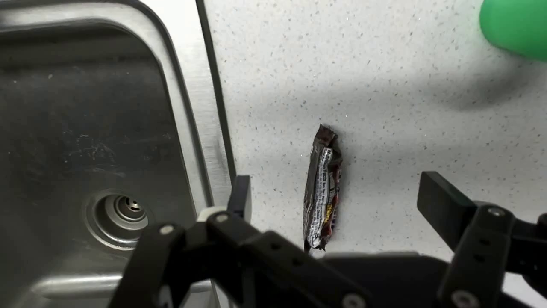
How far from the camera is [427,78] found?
10.78 inches

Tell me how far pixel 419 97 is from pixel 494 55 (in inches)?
2.66

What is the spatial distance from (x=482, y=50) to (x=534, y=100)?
0.232ft

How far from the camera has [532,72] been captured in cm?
27.0

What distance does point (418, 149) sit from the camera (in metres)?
0.30

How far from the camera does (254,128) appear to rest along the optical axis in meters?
0.30

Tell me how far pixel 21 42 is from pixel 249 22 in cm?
30.6

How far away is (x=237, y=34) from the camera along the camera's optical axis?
26.4 centimetres

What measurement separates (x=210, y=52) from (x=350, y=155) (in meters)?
0.16

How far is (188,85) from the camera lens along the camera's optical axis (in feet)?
0.92

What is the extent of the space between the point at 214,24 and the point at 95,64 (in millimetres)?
223

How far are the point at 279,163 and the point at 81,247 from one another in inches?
16.59

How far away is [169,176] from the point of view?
46.9 centimetres

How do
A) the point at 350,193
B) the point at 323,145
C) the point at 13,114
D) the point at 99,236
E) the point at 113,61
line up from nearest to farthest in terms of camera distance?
the point at 323,145, the point at 350,193, the point at 113,61, the point at 13,114, the point at 99,236

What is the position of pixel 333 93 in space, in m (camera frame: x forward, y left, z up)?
(0.281, -0.052, 0.052)

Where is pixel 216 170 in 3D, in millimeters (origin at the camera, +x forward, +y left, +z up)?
(309, 59, -19)

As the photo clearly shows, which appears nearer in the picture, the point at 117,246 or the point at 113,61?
the point at 113,61

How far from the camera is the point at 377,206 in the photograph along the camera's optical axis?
325mm

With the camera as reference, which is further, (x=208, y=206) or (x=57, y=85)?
(x=57, y=85)

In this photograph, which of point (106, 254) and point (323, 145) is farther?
point (106, 254)

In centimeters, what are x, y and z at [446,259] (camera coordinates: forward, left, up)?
(35.1, -19.1, -12.2)

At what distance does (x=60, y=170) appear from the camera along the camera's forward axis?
0.47 meters

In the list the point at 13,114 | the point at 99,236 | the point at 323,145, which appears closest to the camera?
the point at 323,145
